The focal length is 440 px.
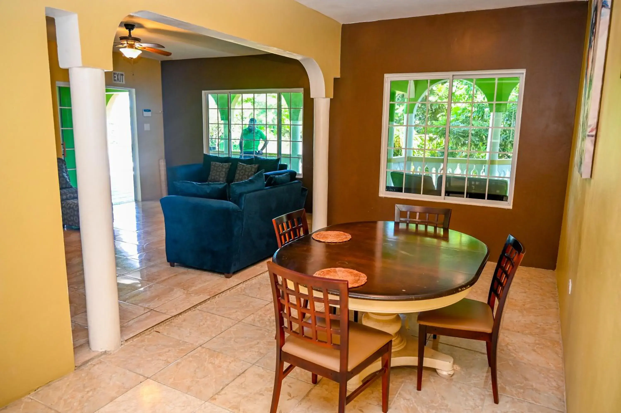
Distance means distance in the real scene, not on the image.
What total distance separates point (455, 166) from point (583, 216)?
2541 mm

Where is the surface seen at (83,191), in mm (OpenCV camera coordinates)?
(-1380, -94, 2654)

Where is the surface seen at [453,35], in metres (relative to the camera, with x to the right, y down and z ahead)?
(1.59, -1.91, 4.87)

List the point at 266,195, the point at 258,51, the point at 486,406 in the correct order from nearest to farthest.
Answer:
the point at 486,406 < the point at 266,195 < the point at 258,51

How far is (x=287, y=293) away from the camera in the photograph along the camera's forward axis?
6.59ft

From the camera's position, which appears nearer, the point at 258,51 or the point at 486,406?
the point at 486,406

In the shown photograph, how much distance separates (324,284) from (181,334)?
1.77 m

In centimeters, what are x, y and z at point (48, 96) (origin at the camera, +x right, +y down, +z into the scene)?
(-144, -60, 241)

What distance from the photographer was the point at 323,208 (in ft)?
18.5

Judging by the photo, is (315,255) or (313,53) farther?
(313,53)

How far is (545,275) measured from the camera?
181 inches

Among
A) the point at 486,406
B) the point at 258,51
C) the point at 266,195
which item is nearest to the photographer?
the point at 486,406

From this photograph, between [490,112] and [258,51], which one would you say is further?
[258,51]

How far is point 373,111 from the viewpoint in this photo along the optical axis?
545 centimetres

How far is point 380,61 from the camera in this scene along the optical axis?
5.33m

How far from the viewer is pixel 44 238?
2.46m

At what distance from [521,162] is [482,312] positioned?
8.97ft

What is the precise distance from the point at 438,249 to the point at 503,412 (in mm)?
992

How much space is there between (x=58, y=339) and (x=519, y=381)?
2787mm

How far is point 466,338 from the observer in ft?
8.05

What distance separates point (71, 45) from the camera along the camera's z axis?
248 cm

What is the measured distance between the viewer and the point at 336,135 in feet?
18.8

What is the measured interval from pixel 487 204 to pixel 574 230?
1848 mm
